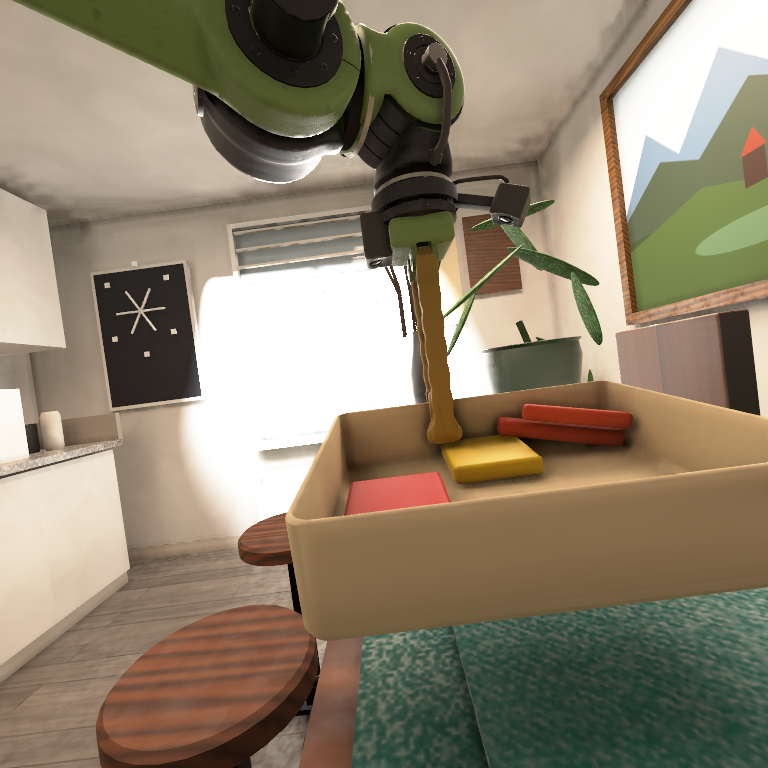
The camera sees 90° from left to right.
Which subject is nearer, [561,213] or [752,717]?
[752,717]

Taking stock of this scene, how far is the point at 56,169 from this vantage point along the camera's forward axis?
7.399ft

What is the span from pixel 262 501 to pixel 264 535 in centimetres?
167.9

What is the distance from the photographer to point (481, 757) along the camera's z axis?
0.17m

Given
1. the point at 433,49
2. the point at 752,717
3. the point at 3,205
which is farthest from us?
the point at 3,205

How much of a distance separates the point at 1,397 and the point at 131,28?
258.6 centimetres

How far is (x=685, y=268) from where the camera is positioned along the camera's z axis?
1.61 metres

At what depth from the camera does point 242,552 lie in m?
1.22

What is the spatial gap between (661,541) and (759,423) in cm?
9.7

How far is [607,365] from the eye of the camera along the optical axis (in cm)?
231.0

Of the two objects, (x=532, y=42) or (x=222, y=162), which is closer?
(x=532, y=42)

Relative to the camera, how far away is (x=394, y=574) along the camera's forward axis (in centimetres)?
13.9

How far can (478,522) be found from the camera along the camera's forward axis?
13.6cm

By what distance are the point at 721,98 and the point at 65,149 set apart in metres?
3.03

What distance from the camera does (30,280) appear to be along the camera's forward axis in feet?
7.88

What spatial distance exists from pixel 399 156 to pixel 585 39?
2.32m

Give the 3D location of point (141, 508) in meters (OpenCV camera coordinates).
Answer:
(-1.858, 0.954, 2.948)

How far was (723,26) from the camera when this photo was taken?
4.333ft

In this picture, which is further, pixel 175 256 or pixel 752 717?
pixel 175 256

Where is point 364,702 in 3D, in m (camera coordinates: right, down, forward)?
(-0.010, 0.170, 0.206)

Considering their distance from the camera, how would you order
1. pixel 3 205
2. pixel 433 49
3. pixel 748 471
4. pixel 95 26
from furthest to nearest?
pixel 3 205 > pixel 433 49 > pixel 95 26 > pixel 748 471

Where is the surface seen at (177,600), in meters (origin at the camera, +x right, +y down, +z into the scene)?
(-1.214, 1.273, 2.262)

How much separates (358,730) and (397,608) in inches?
4.05
